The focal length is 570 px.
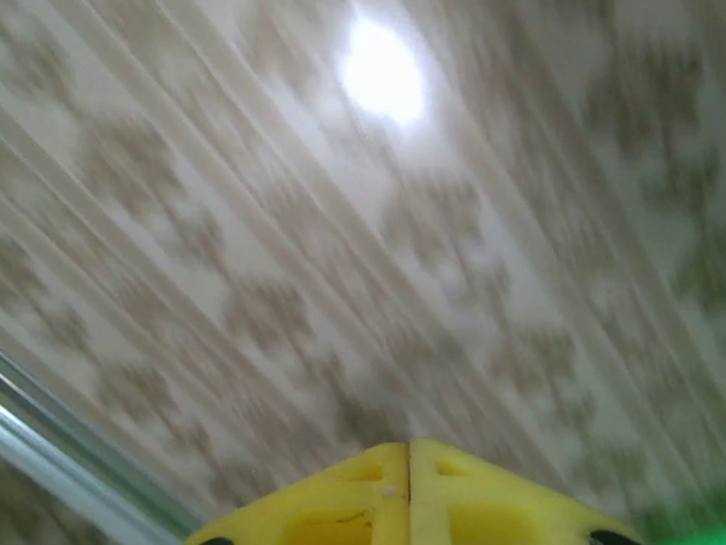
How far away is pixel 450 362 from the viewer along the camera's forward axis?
0.42 meters

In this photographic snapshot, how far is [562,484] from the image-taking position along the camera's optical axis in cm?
47.1

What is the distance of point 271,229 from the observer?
1.242ft

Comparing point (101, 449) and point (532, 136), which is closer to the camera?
point (532, 136)

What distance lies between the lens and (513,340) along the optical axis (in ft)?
1.32

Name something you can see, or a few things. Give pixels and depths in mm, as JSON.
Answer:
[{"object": "wall", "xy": [542, 173], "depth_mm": 337}]

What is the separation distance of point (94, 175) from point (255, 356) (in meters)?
0.17

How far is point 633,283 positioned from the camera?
367 mm

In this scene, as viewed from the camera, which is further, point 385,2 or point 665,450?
point 665,450

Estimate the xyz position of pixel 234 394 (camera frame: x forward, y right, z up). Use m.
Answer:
(0.458, -0.100, -0.096)

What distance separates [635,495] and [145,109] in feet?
1.56

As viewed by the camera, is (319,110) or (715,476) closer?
(319,110)

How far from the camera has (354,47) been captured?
12.31 inches

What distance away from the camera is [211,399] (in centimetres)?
46.4

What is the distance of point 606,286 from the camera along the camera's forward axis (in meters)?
0.37

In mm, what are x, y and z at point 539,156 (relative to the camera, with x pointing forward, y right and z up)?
(331, 105, 69)

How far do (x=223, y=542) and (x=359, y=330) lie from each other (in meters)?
0.35

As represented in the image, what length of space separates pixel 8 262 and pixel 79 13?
0.19m
